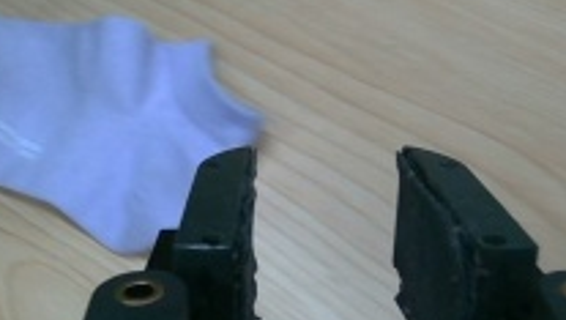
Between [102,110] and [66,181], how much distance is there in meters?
0.032

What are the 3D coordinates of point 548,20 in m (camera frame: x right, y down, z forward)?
(0.102, -0.054, 0.229)

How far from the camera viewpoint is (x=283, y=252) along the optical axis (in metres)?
0.187

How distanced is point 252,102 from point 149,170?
48 mm

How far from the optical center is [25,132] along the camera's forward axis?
0.228m

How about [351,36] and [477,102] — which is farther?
[351,36]

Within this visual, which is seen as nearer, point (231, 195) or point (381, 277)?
point (231, 195)

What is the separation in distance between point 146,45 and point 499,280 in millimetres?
194

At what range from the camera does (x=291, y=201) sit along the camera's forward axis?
19.8cm

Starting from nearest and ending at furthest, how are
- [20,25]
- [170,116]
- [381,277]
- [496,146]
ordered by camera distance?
1. [381,277]
2. [496,146]
3. [170,116]
4. [20,25]

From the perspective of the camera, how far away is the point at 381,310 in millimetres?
171

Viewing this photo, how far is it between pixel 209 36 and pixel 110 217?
0.093 m

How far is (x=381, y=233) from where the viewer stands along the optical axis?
186 millimetres

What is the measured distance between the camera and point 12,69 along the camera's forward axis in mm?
246

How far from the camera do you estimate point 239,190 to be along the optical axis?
0.089 metres

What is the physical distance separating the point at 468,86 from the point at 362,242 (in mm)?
74

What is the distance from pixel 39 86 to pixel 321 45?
0.381ft

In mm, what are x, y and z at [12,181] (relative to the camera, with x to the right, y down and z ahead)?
(-99, 8, 215)

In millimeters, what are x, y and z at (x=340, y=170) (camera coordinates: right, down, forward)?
(19, 4, 202)

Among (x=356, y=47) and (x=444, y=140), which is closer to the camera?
(x=444, y=140)

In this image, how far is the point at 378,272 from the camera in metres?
0.179

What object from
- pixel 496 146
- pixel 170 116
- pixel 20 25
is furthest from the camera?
pixel 20 25

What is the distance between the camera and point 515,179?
0.190 m
